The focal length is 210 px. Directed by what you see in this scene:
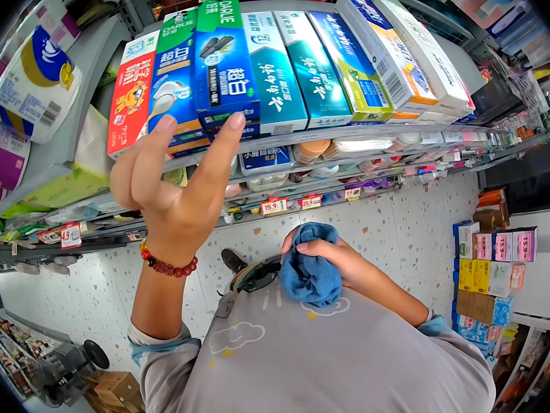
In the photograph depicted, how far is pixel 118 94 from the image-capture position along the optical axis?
14.5 centimetres

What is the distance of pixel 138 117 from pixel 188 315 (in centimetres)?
145.0

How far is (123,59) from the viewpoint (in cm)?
15.0

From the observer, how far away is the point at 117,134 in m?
0.14

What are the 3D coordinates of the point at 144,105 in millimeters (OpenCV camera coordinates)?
(-118, -91, 148)

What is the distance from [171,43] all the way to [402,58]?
0.25 m

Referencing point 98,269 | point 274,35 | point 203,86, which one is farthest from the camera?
point 98,269

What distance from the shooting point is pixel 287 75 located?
0.623 feet

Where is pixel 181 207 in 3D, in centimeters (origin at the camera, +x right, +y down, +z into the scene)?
(-7.5, 0.1, 15.7)

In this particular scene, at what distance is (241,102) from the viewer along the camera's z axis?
13.9 centimetres

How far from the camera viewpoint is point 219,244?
1.33m

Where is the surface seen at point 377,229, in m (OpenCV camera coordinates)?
(0.764, 0.175, 1.451)

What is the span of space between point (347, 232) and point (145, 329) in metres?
1.41

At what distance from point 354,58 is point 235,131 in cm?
17.9

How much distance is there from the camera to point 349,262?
285mm

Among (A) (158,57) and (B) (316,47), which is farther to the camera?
(B) (316,47)

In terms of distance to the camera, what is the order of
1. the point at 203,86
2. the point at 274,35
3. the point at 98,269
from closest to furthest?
1. the point at 203,86
2. the point at 274,35
3. the point at 98,269

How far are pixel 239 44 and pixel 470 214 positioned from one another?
2.56 metres

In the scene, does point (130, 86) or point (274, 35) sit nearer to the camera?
point (130, 86)

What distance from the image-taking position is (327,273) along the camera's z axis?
0.26 m

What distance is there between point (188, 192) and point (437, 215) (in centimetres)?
210.2

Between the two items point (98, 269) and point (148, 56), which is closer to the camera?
point (148, 56)

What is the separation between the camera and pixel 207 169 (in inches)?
5.77
